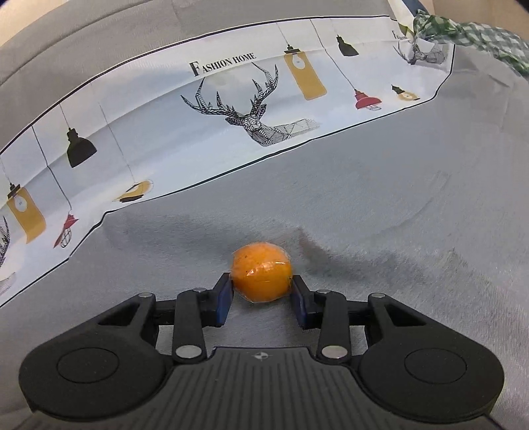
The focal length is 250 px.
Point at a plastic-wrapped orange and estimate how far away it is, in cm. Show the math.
Location: (261, 268)
Edges: (230, 272), (292, 272)
Size in pixels = 292 - 230 = 62 px
Actual size ≈ 3.3 cm
Distance = focal length * actual size / size in pixels = 250 * 3.3 / 62 = 13.3 cm
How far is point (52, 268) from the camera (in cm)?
24.1
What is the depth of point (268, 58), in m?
0.392
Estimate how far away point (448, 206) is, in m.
0.178
